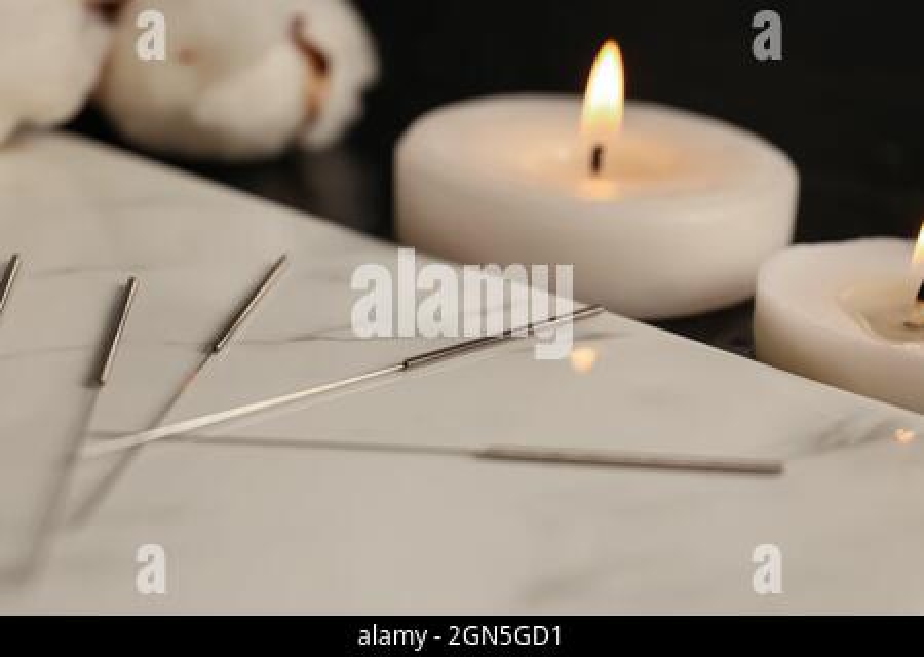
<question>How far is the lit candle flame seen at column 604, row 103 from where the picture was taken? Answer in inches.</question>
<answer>9.3 inches</answer>
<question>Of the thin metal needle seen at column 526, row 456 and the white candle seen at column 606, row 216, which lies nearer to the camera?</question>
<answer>The thin metal needle</answer>
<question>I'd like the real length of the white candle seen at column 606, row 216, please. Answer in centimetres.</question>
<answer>4.1 centimetres</answer>
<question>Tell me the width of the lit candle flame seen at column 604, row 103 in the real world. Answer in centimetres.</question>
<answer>0.4 centimetres</answer>
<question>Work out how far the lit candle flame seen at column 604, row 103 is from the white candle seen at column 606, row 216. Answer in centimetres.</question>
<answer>1.9 centimetres</answer>
